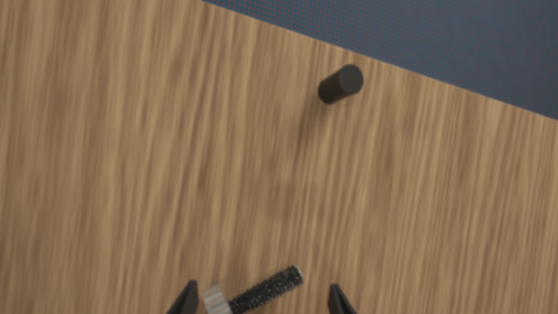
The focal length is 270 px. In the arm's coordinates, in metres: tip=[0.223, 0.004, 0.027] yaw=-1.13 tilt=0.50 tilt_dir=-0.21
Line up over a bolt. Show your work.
Bolt: at (247, 302)
Going straight down, the gripper lands at: (221, 234)
Error right in the picture ≈ 0.016 m
Error up in the picture ≈ -0.050 m
Picture right, in the arm's axes = (cos(yaw), sin(yaw)) = (cos(-1.13), sin(-1.13)) = (0.427, -0.904)
Picture up, in the arm's axes = (-sin(yaw), cos(yaw)) = (0.904, 0.427)
Move = error right × picture right + error up × picture up = 0.016 × (0.427, -0.904) + (-0.050) × (0.904, 0.427) = (-0.038, -0.036) m
New position = tip + move = (0.223, 0.004) + (-0.038, -0.036) = (0.185, -0.032) m
Length of the move = √((-0.038)² + (-0.036)²) = 0.052 m
Lined up already (within 0.02 m)? 0.052 ≥ 0.02, so no
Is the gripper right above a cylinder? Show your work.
Cylinder: at (340, 84)
Going straight down, the gripper lands at: (221, 234)
Error right in the picture ≈ 0.091 m
Error up in the picture ≈ 0.130 m
Picture right, in the arm's axes = (cos(yaw), sin(yaw)) = (cos(-1.13), sin(-1.13)) = (0.427, -0.904)
Picture up, in the arm's axes = (-sin(yaw), cos(yaw)) = (0.904, 0.427)
Move = error right × picture right + error up × picture up = 0.091 × (0.427, -0.904) + 0.130 × (0.904, 0.427) = (0.156, -0.027) m
New position = tip + move = (0.223, 0.004) + (0.156, -0.027) = (0.379, -0.023) m
Length of the move = √(0.156² + (-0.027)²) = 0.158 m
Lined up (within 0.02 m)? 0.158 ≥ 0.02, so no
